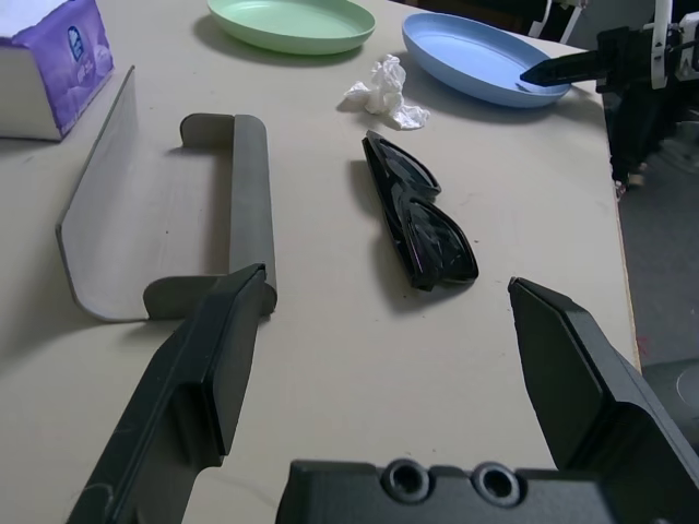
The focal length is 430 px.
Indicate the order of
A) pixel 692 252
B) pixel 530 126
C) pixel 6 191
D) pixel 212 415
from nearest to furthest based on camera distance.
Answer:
pixel 212 415 → pixel 6 191 → pixel 530 126 → pixel 692 252

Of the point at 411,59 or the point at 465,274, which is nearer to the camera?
the point at 465,274

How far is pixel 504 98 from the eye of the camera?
1.415 feet

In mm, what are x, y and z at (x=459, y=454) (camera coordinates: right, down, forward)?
(47, 80, 179)

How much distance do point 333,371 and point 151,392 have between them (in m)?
0.132

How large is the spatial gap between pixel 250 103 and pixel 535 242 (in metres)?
0.263

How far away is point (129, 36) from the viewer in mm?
435

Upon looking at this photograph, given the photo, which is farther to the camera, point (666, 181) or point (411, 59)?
point (666, 181)

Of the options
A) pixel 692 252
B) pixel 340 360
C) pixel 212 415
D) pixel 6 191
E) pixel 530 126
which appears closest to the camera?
pixel 212 415

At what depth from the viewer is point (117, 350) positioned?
19.1 centimetres

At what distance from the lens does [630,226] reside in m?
1.678

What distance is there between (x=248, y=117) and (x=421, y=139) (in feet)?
0.508

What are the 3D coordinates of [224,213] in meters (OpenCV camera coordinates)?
(-0.077, -0.032, 0.267)

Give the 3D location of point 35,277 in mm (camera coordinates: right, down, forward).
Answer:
(-156, 7, 212)

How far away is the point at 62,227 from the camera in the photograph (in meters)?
0.162

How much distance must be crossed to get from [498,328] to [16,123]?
0.330m

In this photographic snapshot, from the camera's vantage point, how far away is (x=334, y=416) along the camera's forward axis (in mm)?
185

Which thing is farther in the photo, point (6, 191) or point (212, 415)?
point (6, 191)

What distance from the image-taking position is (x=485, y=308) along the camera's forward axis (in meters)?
0.246

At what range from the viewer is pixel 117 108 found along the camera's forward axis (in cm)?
23.7

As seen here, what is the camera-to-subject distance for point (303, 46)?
0.450 meters

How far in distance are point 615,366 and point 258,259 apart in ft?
0.532

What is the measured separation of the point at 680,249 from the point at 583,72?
1.538 m
